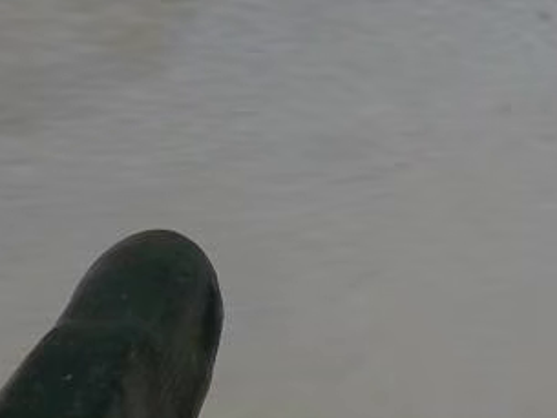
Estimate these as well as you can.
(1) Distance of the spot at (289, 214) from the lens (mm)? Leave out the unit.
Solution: 217
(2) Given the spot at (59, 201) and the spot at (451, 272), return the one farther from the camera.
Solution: spot at (451, 272)
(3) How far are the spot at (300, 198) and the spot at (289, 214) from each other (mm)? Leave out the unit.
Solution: 6
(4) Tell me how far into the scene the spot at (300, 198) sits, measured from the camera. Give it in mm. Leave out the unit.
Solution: 215
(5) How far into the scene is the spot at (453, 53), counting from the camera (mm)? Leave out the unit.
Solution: 205
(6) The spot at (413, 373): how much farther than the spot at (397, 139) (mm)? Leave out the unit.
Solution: 53
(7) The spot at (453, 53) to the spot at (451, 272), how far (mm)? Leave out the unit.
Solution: 78
